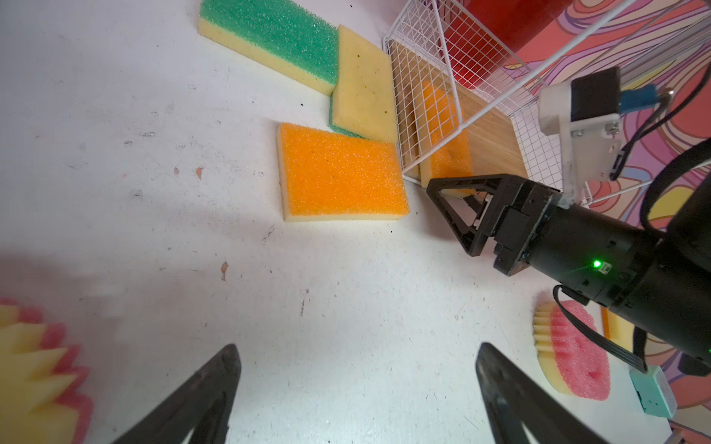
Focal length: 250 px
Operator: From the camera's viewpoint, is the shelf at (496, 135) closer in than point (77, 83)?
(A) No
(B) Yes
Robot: (A)
